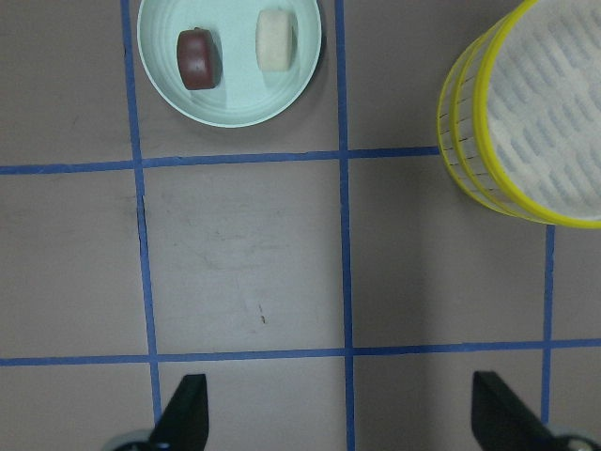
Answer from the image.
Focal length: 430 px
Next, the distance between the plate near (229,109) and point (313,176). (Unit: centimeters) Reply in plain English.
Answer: distance from the plate near (229,109) to point (313,176) is roughly 12.2 centimetres
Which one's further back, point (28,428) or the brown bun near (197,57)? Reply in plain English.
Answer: Comparing point (28,428) with the brown bun near (197,57), the object at greater depth is point (28,428).
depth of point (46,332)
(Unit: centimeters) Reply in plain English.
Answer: Point (46,332) lies at roughly 53.2 centimetres from the camera.
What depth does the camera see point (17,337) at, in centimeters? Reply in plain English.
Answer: Looking through the camera, point (17,337) is about 53.4 centimetres away.
